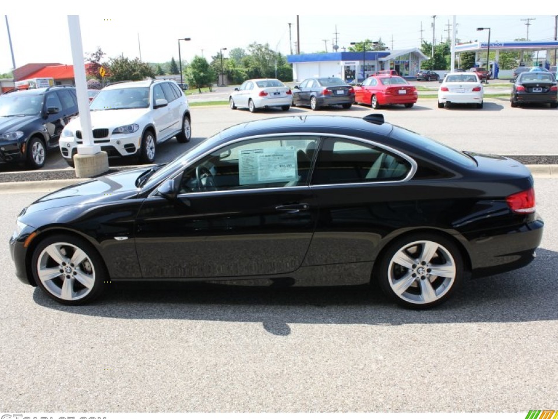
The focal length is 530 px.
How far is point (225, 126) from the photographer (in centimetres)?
1868

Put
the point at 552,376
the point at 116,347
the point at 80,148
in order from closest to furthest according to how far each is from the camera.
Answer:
the point at 552,376 < the point at 116,347 < the point at 80,148

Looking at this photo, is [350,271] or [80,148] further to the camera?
[80,148]

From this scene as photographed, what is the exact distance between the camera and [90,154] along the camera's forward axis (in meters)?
10.4

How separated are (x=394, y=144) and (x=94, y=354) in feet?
9.43

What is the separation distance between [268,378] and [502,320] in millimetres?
1973

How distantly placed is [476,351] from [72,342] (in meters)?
2.99

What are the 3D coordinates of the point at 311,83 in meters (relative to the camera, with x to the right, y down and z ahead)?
(1.48, -5.67, 24.08)

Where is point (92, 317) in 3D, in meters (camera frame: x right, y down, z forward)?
(-1.57, 0.91, 4.53)

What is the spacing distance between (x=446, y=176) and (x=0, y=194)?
841 cm

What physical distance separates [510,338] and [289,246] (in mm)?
1796

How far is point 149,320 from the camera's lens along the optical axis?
4.42 m

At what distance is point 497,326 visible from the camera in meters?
4.10

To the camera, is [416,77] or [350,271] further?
[416,77]

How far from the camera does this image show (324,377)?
11.4ft

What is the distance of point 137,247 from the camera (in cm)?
450

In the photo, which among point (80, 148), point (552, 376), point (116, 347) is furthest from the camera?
point (80, 148)

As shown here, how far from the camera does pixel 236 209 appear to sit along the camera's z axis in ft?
14.3

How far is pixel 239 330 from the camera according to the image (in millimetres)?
4177

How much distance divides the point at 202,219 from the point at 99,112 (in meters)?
9.13

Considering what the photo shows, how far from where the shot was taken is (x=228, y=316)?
4432mm

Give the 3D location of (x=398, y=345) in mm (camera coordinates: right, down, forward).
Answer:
(869, 985, 3852)
